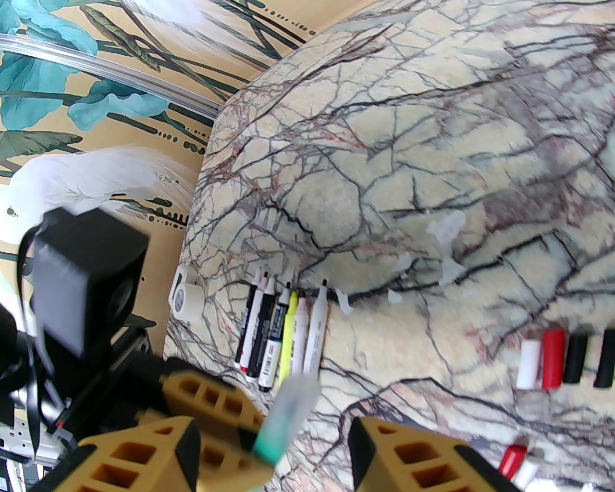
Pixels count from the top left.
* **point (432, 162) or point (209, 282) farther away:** point (209, 282)
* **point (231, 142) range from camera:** 0.623 m
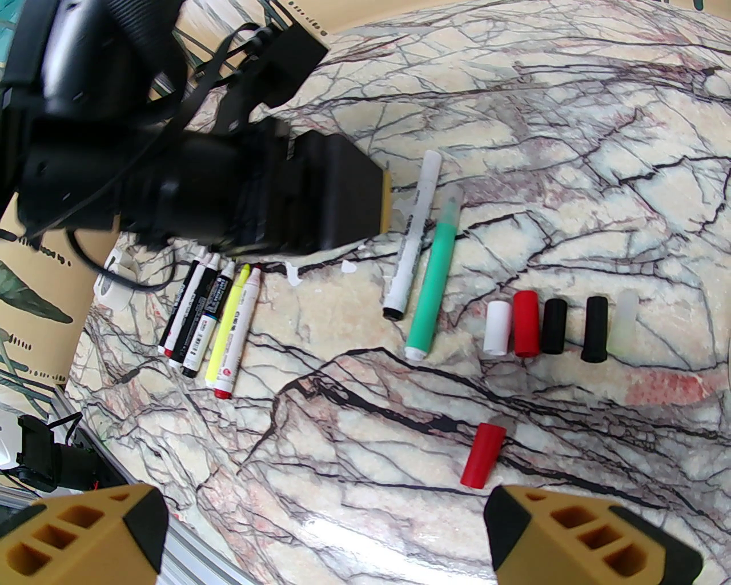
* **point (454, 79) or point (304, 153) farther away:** point (454, 79)
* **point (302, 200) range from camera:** 0.176 m
